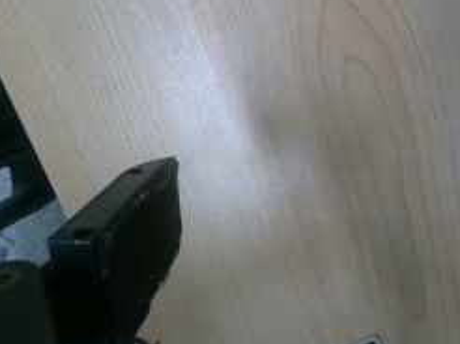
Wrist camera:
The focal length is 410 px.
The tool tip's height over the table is 3.7 cm.
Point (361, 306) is 0.0 cm above the table.
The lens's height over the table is 14.4 cm.
